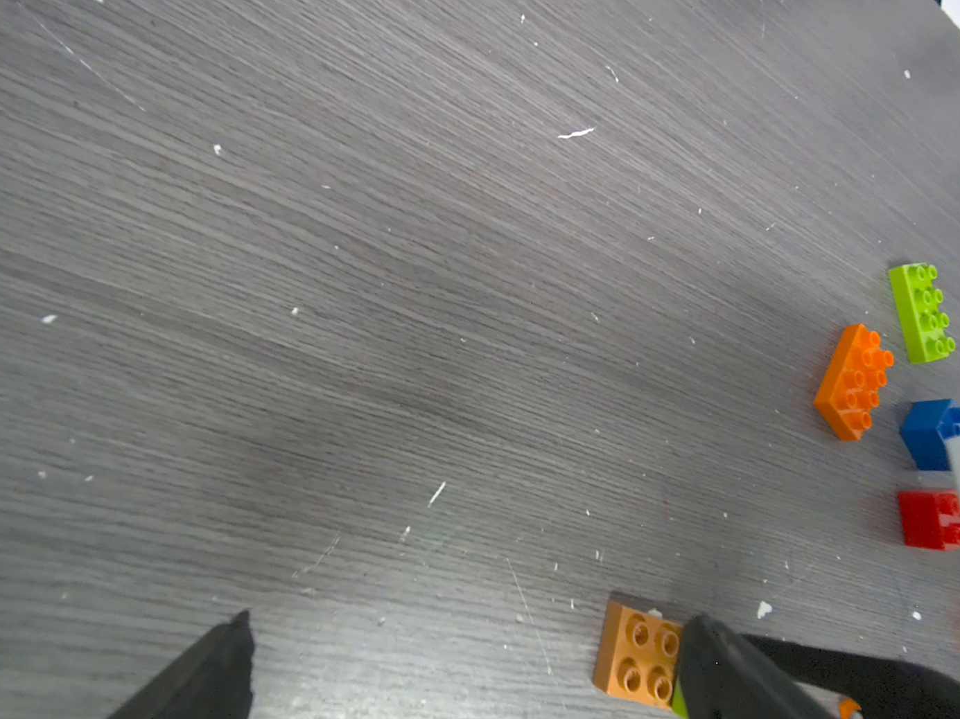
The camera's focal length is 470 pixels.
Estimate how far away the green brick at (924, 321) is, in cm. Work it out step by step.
Real size ≈ 6.3 cm
Opposite edges: (911, 265), (934, 360)
Size in the image = √((934 − 911)² + (360 − 265)²) = 98 px
Depth = focal length × real size / size in the image = 470 × 6.3 / 98 = 30.2 cm
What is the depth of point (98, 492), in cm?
13.6
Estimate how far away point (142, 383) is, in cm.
14.4
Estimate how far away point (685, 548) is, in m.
0.220
